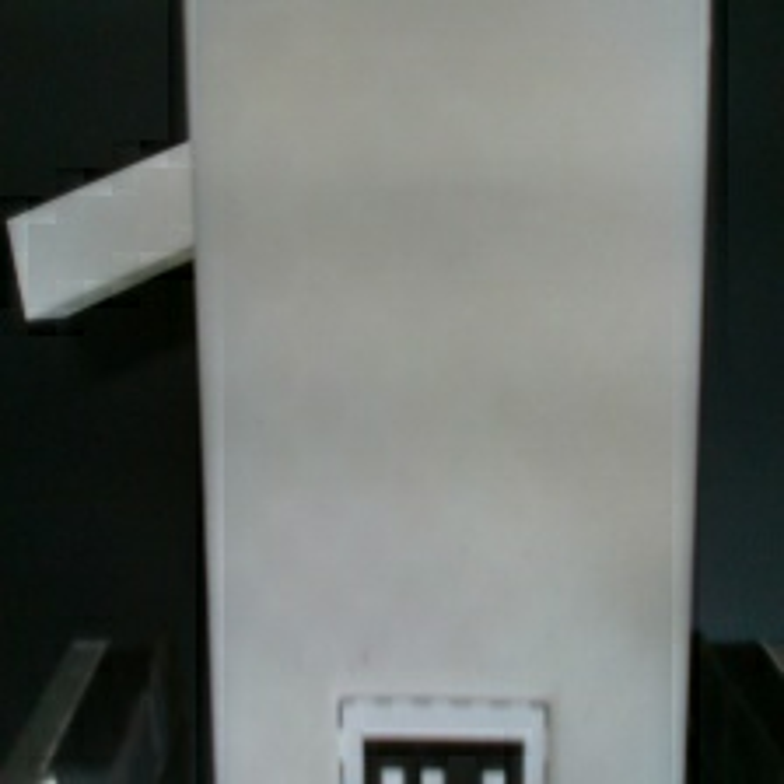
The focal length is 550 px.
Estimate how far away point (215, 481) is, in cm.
6.3
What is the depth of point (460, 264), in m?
0.06
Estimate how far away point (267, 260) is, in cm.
6.4
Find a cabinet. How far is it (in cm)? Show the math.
Location: (446, 351)
Edges: (204, 392), (698, 392)
Span in the image = 698 − 204 = 494 px
Physical span ≈ 5.6 cm
Depth = focal length × physical span / span in the image = 550 × 5.6 / 494 = 6.2 cm
